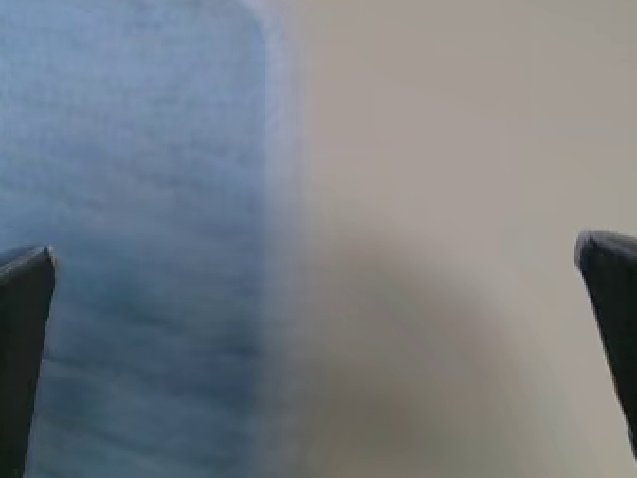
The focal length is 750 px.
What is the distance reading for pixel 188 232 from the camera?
0.147 metres

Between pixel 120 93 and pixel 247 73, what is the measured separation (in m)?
0.034

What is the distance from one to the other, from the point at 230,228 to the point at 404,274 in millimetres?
37

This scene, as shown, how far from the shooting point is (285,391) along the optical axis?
12.8 cm

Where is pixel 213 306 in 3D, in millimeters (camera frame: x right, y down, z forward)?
(-19, 12, 137)

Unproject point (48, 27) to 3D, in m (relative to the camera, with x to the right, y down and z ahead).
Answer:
(-0.065, -0.051, 0.172)

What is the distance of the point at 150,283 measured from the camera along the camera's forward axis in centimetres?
13.6

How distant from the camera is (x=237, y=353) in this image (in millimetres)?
131

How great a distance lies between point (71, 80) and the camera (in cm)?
16.4

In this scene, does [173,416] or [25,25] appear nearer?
[173,416]

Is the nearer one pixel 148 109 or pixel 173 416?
pixel 173 416

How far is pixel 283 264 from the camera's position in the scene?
0.149 m

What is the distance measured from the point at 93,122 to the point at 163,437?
0.075m

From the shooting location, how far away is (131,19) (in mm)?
183

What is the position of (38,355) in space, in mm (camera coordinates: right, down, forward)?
(-35, 15, 91)

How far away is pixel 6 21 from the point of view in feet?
0.555

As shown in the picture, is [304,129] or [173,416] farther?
[304,129]

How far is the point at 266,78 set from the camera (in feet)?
0.606

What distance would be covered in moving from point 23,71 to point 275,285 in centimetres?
7.6

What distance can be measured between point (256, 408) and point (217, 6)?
0.382ft

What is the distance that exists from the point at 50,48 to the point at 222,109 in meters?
0.043
